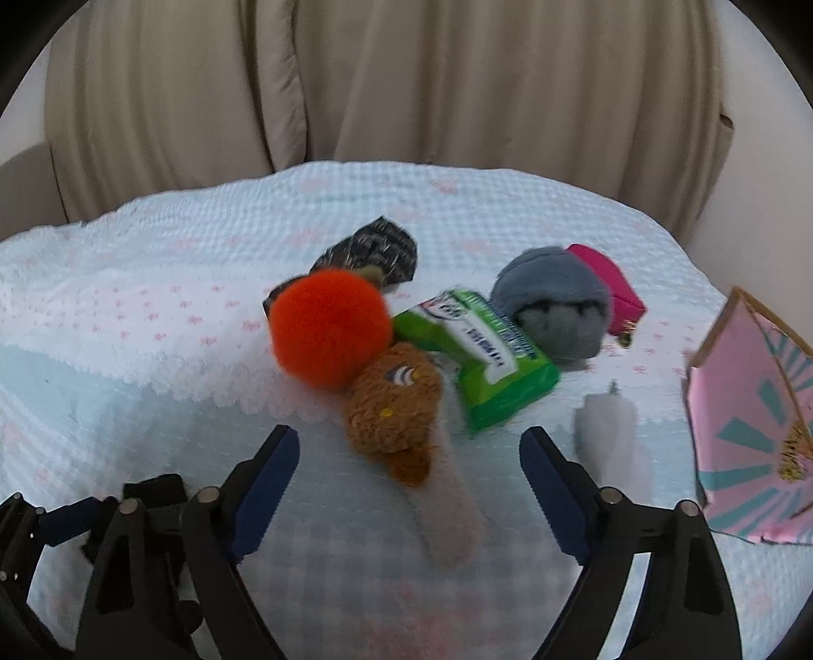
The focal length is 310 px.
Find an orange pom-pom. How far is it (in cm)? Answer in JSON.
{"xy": [329, 324], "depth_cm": 15.0}
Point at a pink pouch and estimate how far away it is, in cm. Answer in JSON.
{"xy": [628, 308], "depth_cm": 22.6}
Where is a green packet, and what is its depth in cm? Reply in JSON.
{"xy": [503, 374], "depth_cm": 16.0}
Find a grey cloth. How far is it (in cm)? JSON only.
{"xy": [546, 290], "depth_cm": 18.3}
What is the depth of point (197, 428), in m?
0.157
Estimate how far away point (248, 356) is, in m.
0.204
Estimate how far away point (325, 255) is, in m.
0.237
